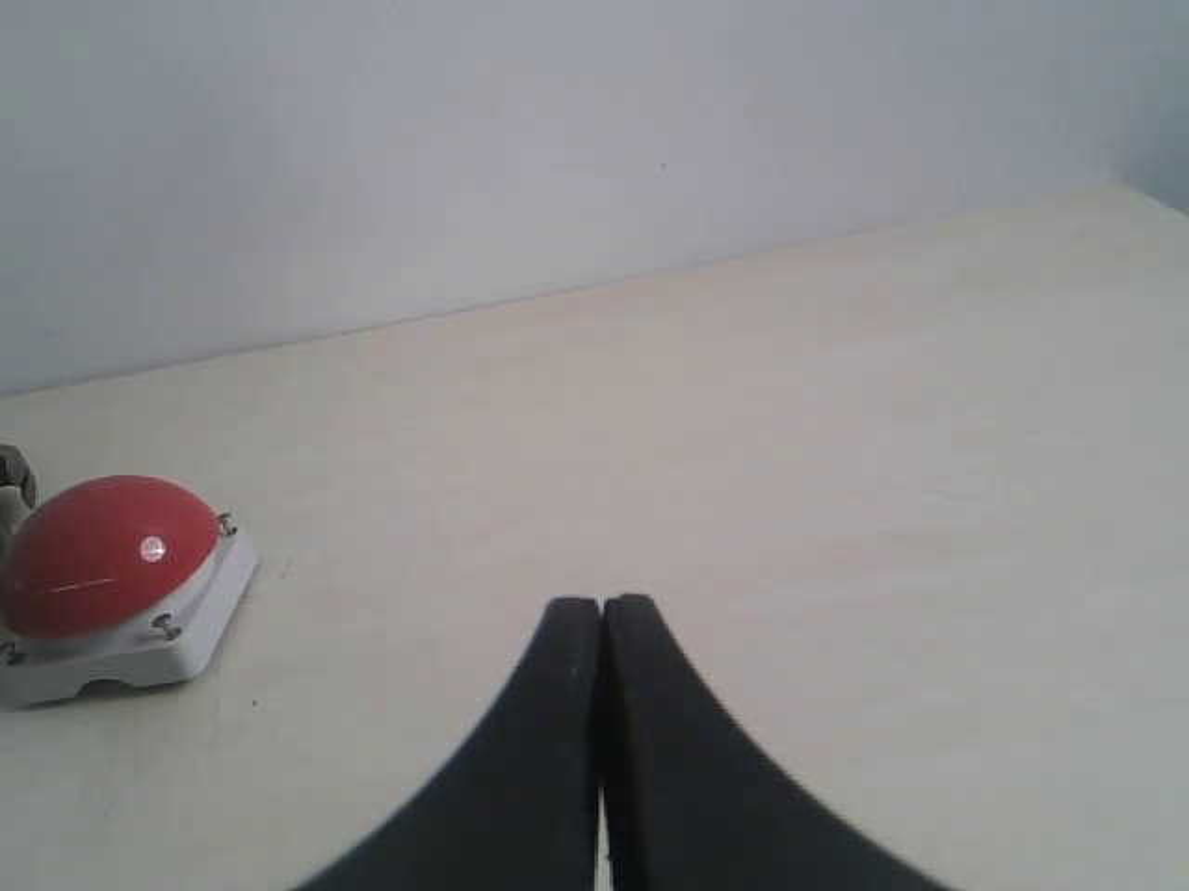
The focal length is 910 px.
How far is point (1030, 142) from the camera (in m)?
0.651
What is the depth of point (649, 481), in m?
0.461
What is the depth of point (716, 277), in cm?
66.6
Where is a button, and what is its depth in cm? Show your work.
Pixel: (93, 550)
Endpoints: (130, 476), (130, 685)
Span in the image = 685 - 476 = 209 px
True span ≈ 8.9 cm
Depth = focal length · true span / span in the image = 910 · 8.9 / 209 = 38.8 cm
